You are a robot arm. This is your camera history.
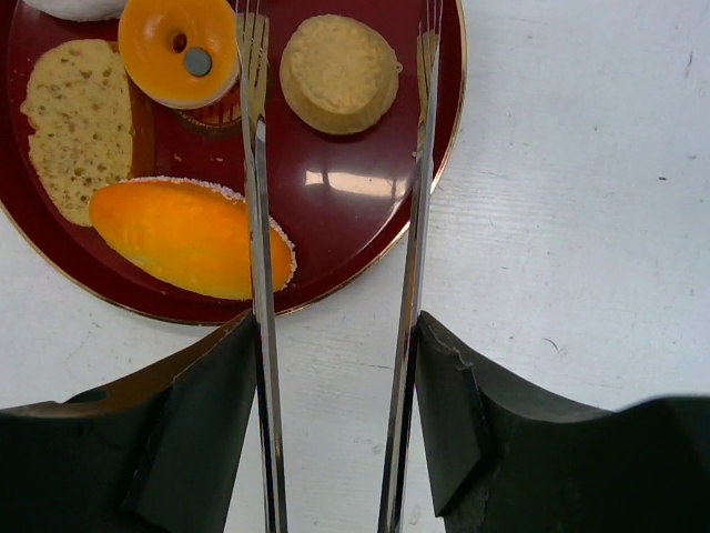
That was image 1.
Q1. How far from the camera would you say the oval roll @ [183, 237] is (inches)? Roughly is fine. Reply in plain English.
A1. Maybe 9 in.

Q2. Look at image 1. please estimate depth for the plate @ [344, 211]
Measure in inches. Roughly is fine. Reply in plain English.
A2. The camera is 11 in from the plate @ [344, 211].

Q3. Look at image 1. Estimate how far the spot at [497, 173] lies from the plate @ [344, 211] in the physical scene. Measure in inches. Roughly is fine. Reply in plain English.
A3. Looks like 4 in.

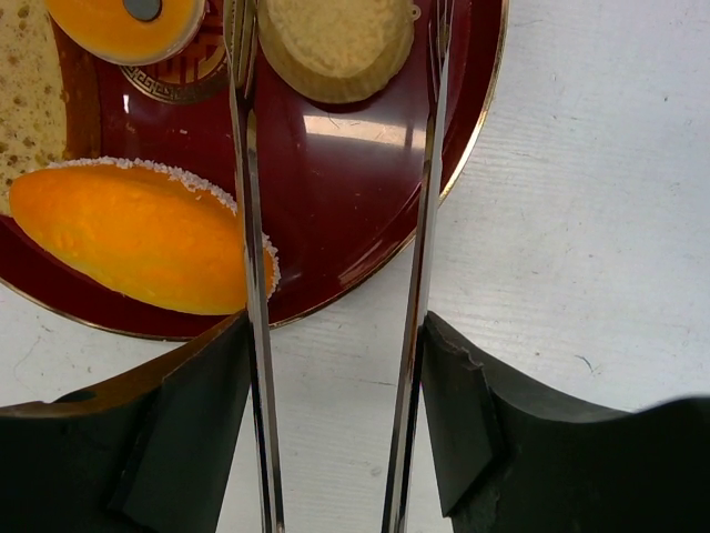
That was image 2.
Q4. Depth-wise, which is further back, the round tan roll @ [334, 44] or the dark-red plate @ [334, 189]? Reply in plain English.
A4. The dark-red plate is the more distant one.

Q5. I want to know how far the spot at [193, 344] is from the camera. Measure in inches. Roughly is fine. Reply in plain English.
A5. Roughly 4 in.

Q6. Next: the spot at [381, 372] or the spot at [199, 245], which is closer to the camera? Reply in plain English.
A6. That's the spot at [199, 245].

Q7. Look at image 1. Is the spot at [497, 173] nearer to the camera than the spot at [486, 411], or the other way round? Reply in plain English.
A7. The spot at [486, 411] is in front.

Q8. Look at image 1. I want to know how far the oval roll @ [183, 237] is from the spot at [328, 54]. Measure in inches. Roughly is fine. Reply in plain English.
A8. Roughly 5 in.

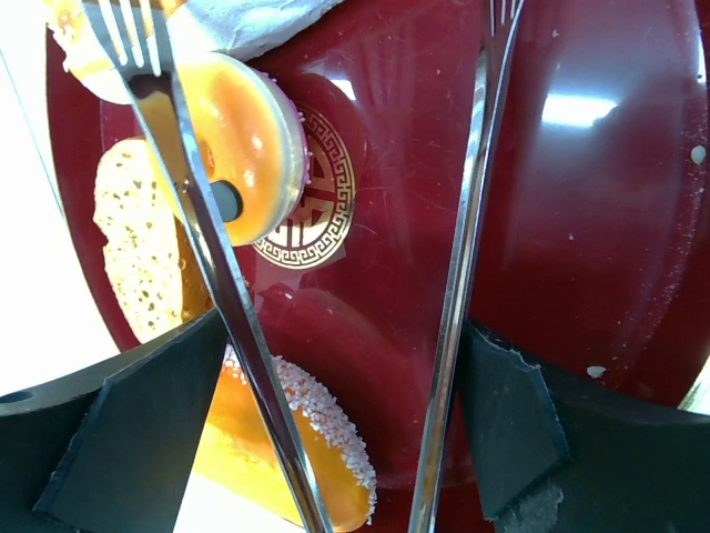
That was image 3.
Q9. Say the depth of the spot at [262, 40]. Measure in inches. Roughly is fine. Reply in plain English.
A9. Roughly 6 in.

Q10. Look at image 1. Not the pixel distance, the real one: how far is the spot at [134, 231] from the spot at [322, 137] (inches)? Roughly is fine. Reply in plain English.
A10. About 5 in apart.

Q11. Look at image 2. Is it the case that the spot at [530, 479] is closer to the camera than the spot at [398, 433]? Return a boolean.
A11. true

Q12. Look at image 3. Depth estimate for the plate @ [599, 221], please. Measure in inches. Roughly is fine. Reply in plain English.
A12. Looks like 5 in.

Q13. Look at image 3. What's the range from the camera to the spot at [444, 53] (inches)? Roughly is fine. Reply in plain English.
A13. It's 5 in away.

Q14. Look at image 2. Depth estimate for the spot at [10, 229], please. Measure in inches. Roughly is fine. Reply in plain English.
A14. About 9 in.

